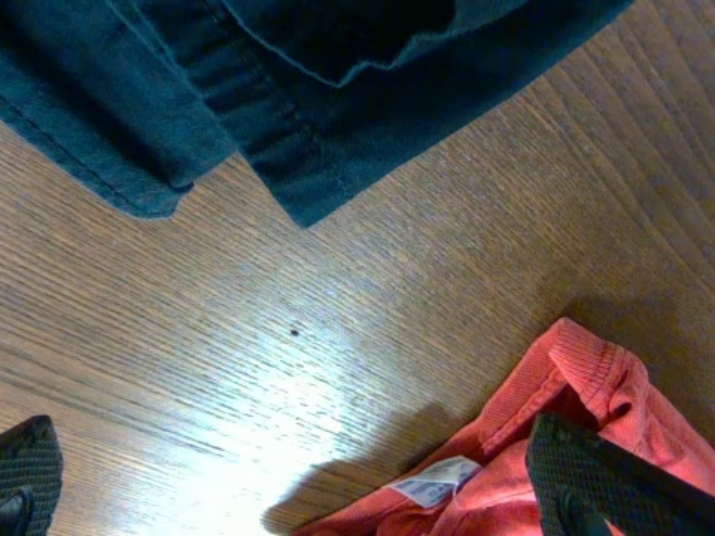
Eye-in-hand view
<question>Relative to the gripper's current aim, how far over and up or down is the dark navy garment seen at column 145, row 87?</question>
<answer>27 millimetres left and 63 millimetres up should do it.</answer>
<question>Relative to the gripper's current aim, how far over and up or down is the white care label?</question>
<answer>58 millimetres right and 93 millimetres down should do it.</answer>
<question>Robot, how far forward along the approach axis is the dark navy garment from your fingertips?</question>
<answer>It's 24 millimetres.</answer>
